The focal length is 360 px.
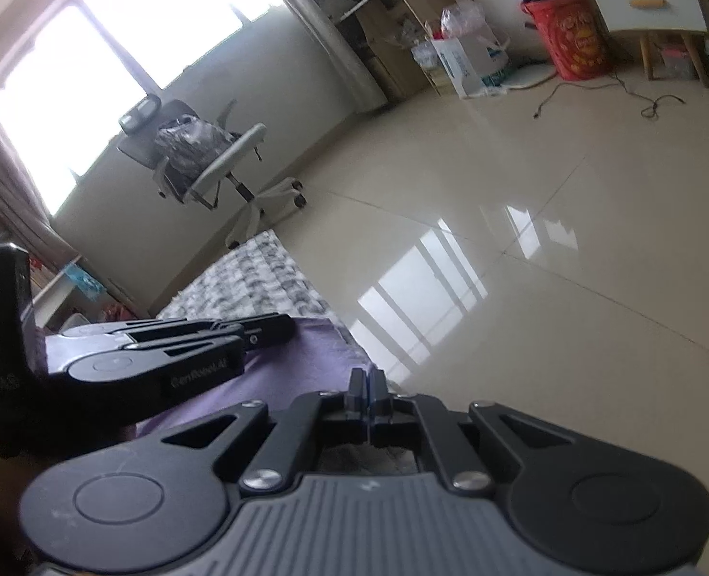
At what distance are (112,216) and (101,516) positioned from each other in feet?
8.363

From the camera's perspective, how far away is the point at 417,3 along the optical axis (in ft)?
4.332

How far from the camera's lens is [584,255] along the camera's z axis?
1.935 feet

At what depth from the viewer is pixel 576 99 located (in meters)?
0.933

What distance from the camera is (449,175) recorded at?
3.658ft

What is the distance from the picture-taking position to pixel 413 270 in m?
0.893

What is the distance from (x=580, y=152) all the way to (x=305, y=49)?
6.687ft

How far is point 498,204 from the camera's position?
854mm

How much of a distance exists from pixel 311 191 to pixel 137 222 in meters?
1.243

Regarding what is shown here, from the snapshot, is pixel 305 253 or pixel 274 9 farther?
pixel 274 9

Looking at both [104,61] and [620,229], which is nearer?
[620,229]

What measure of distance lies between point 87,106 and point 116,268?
1169 millimetres

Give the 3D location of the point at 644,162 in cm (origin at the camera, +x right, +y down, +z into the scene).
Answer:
(68.6, -30.3, 60.0)

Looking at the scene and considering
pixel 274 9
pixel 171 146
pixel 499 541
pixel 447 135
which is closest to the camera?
pixel 499 541

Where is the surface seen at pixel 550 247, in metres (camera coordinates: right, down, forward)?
(0.404, -0.086, 0.659)

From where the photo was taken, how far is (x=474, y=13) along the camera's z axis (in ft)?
3.875

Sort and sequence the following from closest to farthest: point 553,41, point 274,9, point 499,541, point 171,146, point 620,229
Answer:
point 499,541 < point 620,229 < point 553,41 < point 171,146 < point 274,9

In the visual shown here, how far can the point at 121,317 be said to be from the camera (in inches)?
76.85

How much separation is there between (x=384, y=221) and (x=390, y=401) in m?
1.094

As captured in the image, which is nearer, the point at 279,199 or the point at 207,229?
the point at 279,199

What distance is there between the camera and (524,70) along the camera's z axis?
4.281 feet

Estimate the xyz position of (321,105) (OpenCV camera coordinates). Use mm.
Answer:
(-234, -1264, 2250)

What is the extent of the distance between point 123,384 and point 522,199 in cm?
89.6
